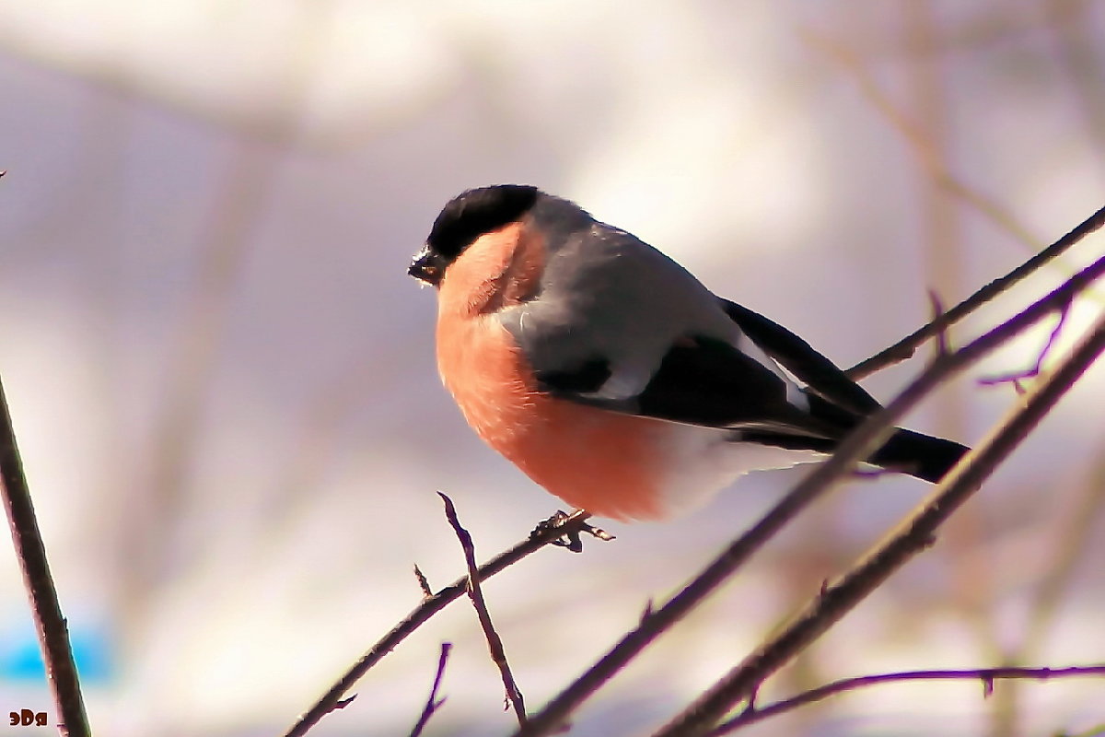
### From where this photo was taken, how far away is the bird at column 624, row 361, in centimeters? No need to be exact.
41 centimeters

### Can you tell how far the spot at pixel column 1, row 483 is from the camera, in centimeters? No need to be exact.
33 centimeters

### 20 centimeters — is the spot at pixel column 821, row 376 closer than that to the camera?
nope

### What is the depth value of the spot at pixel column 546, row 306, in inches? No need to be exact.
17 inches

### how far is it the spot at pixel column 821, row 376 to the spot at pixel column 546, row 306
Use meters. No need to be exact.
0.07 meters

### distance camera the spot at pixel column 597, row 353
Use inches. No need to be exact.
16 inches

